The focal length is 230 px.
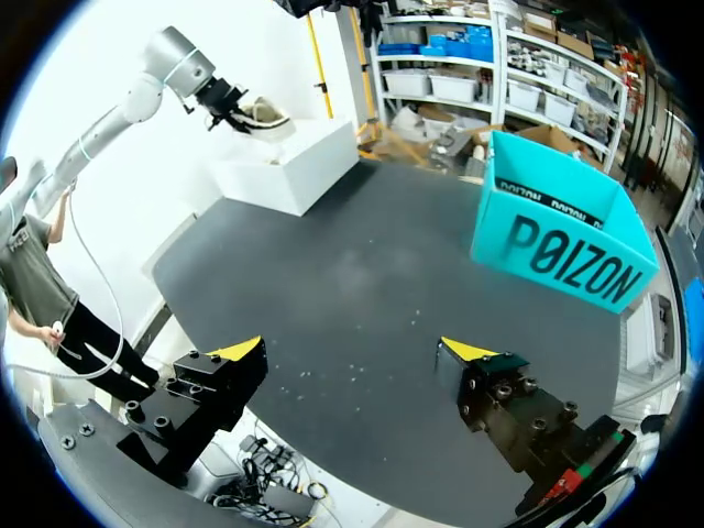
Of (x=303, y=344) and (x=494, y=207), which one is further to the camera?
(x=303, y=344)

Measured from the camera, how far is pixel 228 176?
584mm

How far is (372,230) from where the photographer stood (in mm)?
473

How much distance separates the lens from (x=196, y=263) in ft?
1.682

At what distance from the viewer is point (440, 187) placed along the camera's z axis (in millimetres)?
536

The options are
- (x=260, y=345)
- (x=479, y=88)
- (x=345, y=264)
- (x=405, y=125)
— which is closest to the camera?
(x=260, y=345)

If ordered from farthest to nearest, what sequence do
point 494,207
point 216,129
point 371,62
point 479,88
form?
point 371,62
point 479,88
point 216,129
point 494,207

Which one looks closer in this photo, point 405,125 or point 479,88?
point 479,88

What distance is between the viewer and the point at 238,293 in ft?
1.398

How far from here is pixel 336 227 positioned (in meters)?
0.498

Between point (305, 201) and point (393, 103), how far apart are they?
241.9cm

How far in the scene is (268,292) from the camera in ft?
1.361

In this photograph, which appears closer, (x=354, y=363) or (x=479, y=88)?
(x=354, y=363)

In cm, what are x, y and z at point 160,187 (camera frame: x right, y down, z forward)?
(-121.4, -46.6, 102.5)

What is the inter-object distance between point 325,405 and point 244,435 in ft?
2.808

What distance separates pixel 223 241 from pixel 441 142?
1724mm

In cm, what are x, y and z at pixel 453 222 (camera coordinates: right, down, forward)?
(21.1, -8.2, 45.3)

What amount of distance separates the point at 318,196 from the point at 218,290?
33.5 cm

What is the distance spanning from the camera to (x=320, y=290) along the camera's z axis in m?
0.400

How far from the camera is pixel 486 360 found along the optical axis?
0.075 m

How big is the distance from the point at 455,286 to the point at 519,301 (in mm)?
122

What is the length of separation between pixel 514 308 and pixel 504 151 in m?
0.373

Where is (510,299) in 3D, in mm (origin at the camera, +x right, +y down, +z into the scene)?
(265, 64, 323)
